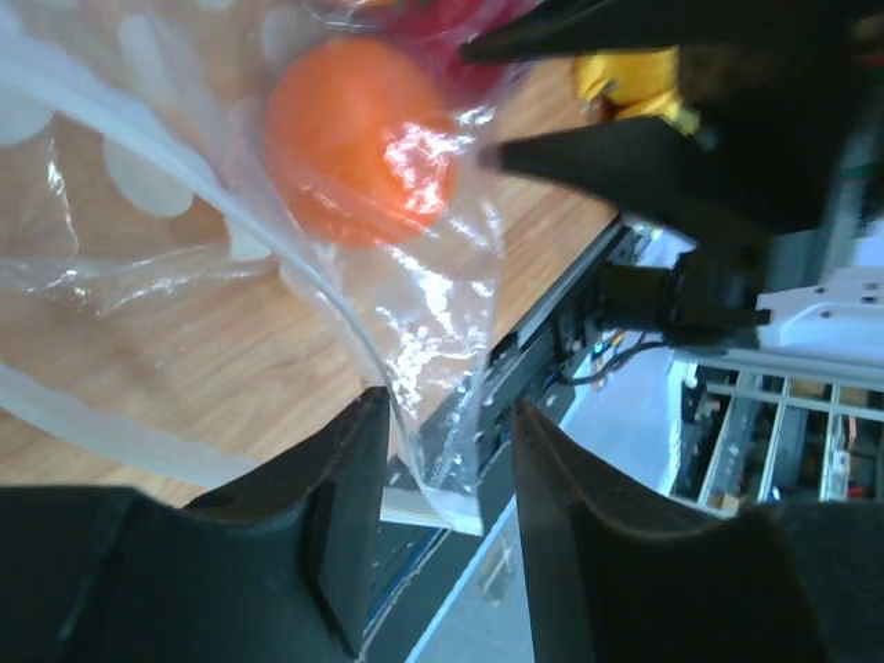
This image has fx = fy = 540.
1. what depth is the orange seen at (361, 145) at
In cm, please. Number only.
18.3
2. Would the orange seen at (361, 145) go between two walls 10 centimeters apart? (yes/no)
Yes.
